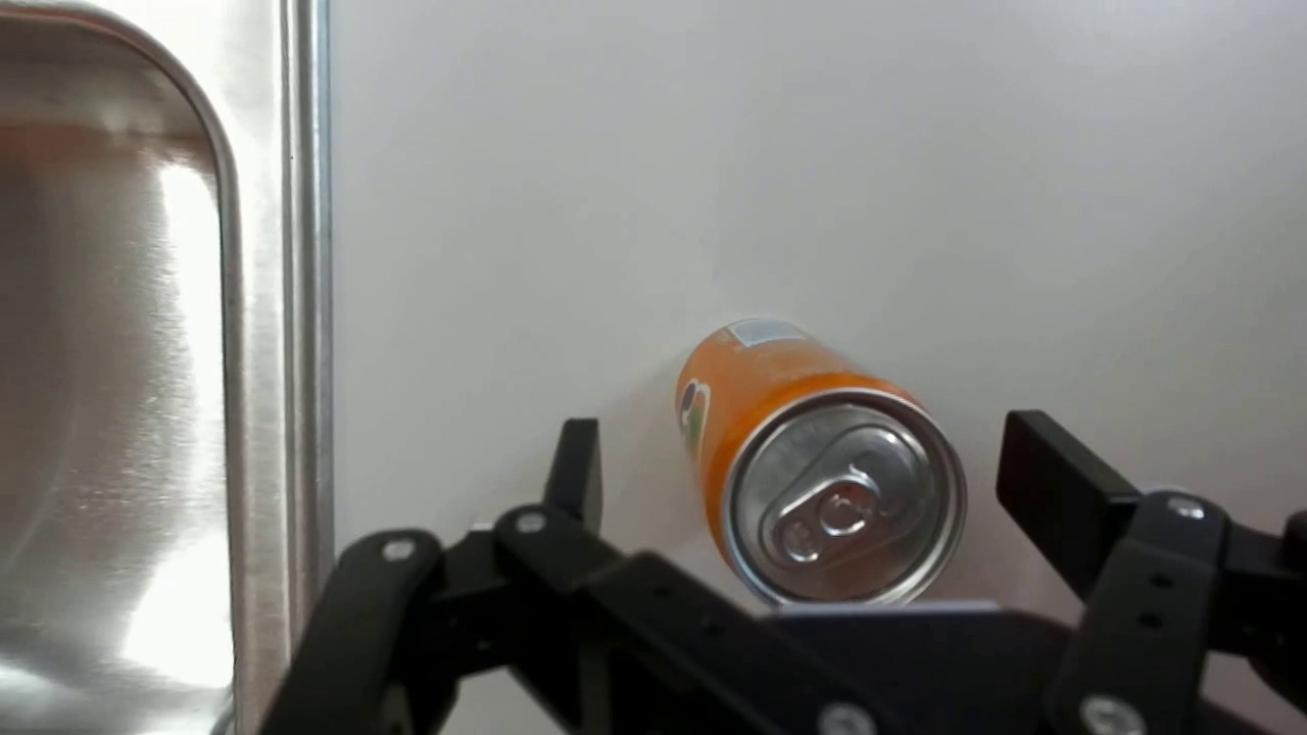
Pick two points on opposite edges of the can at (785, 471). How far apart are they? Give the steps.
Physical size ≈ 5.1 cm
Opposite edges: (702, 496), (938, 427)
Size in the image = sqrt((938 - 702)^2 + (496 - 427)^2) = 246 px
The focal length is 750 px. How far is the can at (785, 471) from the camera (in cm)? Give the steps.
Distance = focal length * physical size / size in the image = 750 * 5.1 / 246 = 15.5 cm
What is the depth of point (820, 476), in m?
0.154
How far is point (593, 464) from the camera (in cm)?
14.2
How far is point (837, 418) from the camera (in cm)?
15.4
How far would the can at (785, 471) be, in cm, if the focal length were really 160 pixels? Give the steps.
Distance = focal length * physical size / size in the image = 160 * 5.1 / 246 = 3.3 cm
